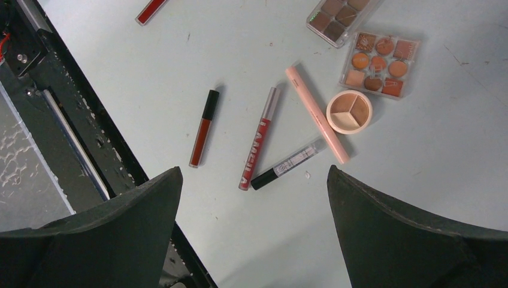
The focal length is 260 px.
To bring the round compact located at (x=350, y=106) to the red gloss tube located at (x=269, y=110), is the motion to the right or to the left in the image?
Left
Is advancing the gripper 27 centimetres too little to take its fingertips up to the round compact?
No
